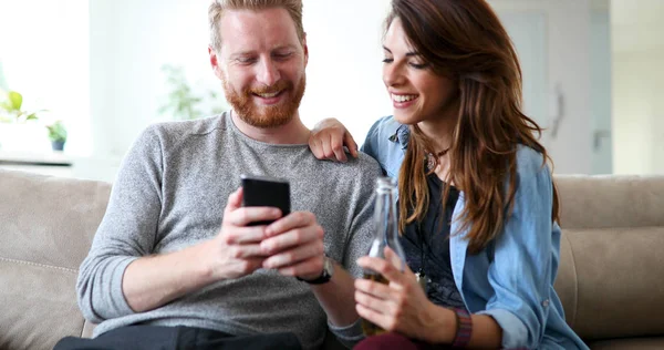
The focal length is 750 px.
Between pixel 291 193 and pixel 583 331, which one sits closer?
pixel 291 193

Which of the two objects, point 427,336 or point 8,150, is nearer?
point 427,336

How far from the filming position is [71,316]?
78.1 inches

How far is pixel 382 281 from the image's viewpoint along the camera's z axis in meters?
1.26

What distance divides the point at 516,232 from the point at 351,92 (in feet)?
15.0

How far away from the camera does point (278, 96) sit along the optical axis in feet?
6.16

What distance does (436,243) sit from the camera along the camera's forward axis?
1672mm

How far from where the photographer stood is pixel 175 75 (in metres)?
6.21

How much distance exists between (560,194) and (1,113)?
4208 mm

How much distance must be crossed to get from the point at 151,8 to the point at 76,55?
31.3 inches

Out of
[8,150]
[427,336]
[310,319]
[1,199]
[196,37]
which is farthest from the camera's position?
[196,37]

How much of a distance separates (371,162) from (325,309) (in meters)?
0.44

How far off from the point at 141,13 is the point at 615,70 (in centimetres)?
385

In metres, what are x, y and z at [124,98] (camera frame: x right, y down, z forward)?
(-1.73, -0.64, 6.29)

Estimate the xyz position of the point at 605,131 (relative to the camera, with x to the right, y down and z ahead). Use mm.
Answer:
(2148, -343, 5910)

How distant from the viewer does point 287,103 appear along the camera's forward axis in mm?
1884

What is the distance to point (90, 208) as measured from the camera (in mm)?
2088

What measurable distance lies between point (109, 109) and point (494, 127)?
16.7 ft

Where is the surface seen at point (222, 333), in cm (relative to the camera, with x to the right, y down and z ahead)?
(-23, 34, 159)

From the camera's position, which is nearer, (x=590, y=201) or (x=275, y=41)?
(x=275, y=41)

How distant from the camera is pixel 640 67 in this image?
5770 millimetres

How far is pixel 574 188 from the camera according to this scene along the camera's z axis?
2.34m

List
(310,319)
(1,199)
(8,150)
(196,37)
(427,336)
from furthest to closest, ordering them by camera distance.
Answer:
1. (196,37)
2. (8,150)
3. (1,199)
4. (310,319)
5. (427,336)
